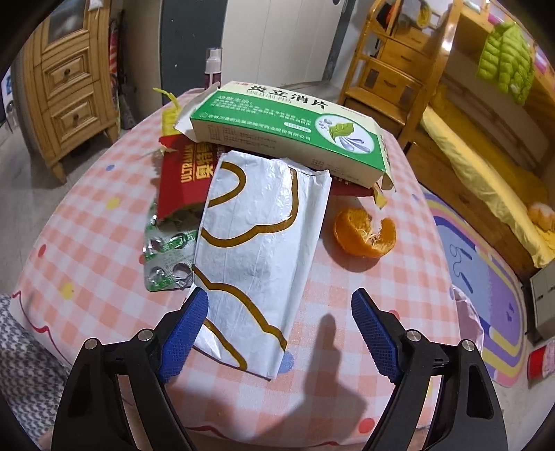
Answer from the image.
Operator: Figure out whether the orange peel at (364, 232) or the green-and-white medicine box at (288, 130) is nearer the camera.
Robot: The green-and-white medicine box, it seems.
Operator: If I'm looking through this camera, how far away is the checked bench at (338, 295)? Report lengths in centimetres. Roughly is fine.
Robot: Approximately 14 centimetres.
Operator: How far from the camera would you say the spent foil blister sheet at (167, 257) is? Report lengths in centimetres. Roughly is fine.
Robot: Approximately 13 centimetres.
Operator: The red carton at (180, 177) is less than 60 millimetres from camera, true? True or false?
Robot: False.
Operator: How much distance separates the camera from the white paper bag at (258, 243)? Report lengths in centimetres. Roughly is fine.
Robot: Around 11 centimetres.
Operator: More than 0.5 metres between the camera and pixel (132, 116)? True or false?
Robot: True.
